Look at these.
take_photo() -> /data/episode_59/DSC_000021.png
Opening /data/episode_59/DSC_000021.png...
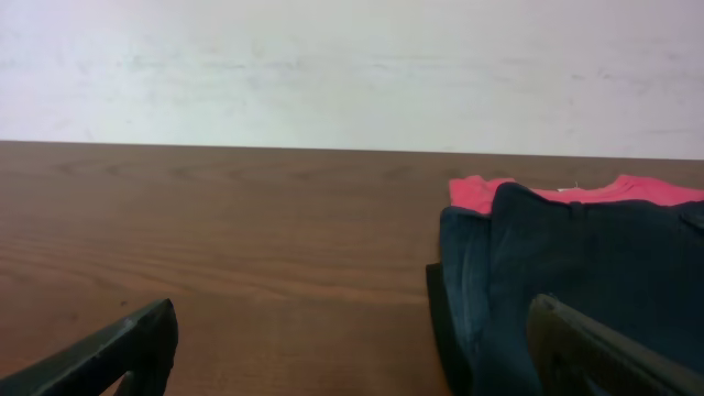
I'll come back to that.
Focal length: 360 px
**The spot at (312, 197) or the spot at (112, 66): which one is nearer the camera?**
The spot at (312, 197)

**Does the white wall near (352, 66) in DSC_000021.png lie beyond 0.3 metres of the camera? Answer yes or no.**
Yes

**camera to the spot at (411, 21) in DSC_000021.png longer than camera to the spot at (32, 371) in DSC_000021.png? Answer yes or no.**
Yes

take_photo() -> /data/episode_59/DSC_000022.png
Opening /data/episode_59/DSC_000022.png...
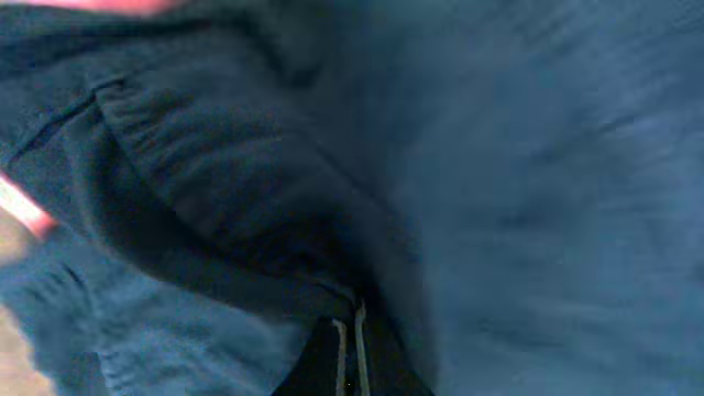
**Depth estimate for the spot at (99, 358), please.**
About 0.145 metres

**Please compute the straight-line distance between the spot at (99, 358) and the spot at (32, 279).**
About 0.044 metres

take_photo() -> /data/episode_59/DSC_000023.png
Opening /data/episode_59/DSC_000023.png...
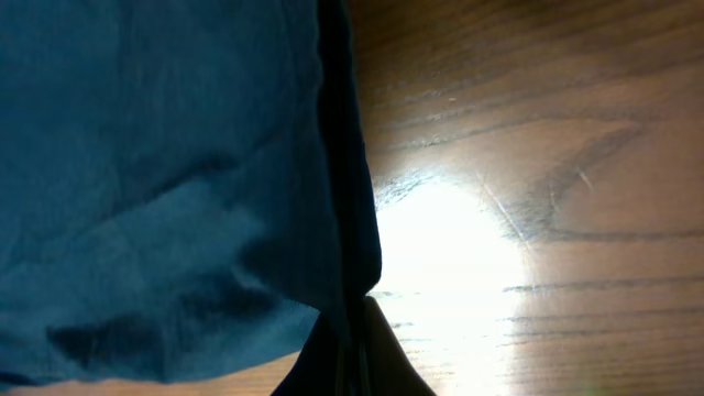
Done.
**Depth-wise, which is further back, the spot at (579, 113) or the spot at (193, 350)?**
The spot at (193, 350)

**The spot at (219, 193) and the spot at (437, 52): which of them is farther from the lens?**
The spot at (219, 193)

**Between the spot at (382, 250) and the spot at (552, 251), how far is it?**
About 0.076 metres

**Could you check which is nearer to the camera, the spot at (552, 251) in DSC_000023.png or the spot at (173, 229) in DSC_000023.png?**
The spot at (552, 251) in DSC_000023.png

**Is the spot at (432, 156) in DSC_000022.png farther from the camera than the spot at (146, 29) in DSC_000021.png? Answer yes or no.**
No

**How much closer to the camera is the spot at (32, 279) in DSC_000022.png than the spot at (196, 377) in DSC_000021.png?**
0.110 metres

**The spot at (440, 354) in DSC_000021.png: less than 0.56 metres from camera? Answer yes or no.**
Yes

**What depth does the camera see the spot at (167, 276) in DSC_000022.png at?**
About 0.137 metres

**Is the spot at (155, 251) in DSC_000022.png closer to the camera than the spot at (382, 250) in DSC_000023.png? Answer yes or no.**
Yes

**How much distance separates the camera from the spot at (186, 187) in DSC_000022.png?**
About 0.139 metres

